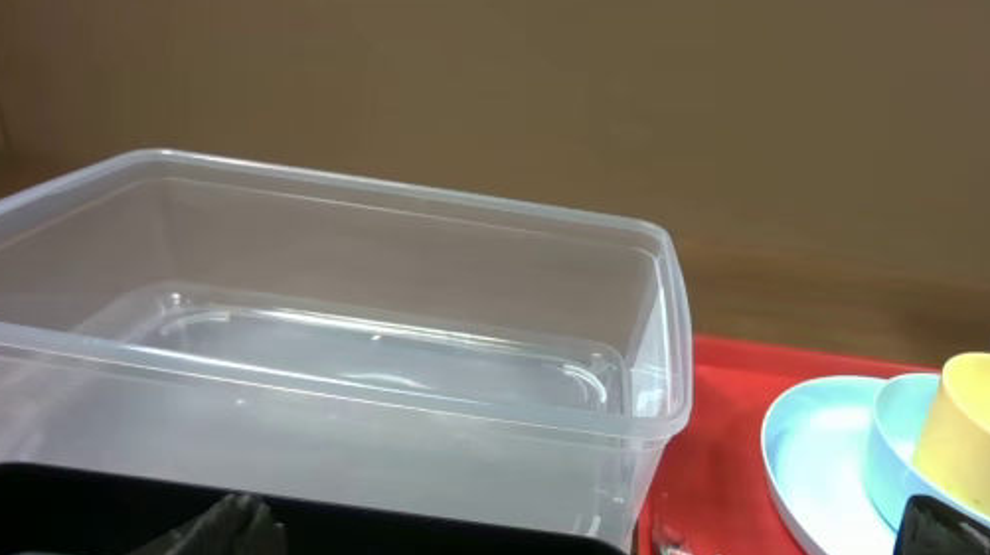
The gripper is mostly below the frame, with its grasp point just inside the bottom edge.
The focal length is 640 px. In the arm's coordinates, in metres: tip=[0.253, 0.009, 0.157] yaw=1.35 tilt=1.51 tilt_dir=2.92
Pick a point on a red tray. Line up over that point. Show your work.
Red tray: at (710, 500)
Where the gripper would land: below the picture
Gap right in the picture ~ 0.087 m
Gap up in the picture ~ 0.171 m
Picture right, in the arm's axes = (cos(yaw), sin(yaw)) = (cos(1.35), sin(1.35)) = (0.219, 0.976)
Picture up, in the arm's axes = (-sin(yaw), cos(yaw)) = (-0.976, 0.219)
Move = gap right * picture right + gap up * picture up = 0.087 * (0.219, 0.976) + 0.171 * (-0.976, 0.219) = (-0.148, 0.122) m
Target = tip + move = (0.253, 0.009) + (-0.148, 0.122) = (0.105, 0.131) m
Distance to move = sqrt((-0.148)**2 + 0.122**2) = 0.192 m
Lined up already (within 0.02 m)? 0.192 >= 0.02, so no
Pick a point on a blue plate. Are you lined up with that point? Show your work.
Blue plate: at (815, 431)
Where the gripper would land: below the picture
Gap right in the picture ~ 0.158 m
Gap up in the picture ~ 0.230 m
Picture right, in the arm's axes = (cos(yaw), sin(yaw)) = (cos(1.35), sin(1.35)) = (0.219, 0.976)
Picture up, in the arm's axes = (-sin(yaw), cos(yaw)) = (-0.976, 0.219)
Move = gap right * picture right + gap up * picture up = 0.158 * (0.219, 0.976) + 0.230 * (-0.976, 0.219) = (-0.190, 0.205) m
Target = tip + move = (0.253, 0.009) + (-0.190, 0.205) = (0.063, 0.214) m
Distance to move = sqrt((-0.190)**2 + 0.205**2) = 0.280 m
Lined up (within 0.02 m)? 0.280 >= 0.02, so no
